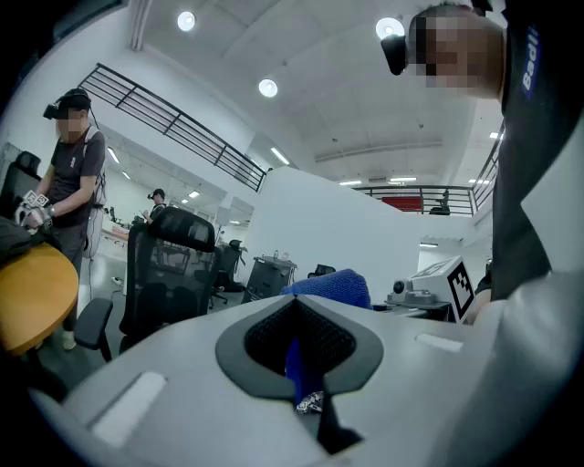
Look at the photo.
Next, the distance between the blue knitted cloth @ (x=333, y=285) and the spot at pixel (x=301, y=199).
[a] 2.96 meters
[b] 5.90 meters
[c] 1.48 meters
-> [a] 2.96 meters
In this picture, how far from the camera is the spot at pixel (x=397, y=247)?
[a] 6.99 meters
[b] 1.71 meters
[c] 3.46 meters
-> [b] 1.71 meters
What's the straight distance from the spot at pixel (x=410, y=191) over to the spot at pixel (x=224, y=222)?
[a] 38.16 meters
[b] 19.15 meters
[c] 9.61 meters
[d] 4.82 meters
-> [d] 4.82 meters
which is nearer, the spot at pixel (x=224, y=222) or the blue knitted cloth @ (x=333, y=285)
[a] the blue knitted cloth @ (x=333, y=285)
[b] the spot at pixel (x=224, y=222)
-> [a] the blue knitted cloth @ (x=333, y=285)
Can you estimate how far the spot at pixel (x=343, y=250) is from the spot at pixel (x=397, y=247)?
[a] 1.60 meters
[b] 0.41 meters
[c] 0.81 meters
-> [c] 0.81 meters
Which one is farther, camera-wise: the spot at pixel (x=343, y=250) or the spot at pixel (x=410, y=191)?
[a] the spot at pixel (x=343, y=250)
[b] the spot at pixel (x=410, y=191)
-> [b] the spot at pixel (x=410, y=191)
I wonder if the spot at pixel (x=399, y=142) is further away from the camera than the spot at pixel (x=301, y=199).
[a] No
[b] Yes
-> [b] Yes
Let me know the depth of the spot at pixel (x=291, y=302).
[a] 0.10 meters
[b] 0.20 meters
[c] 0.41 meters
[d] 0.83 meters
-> [a] 0.10 meters
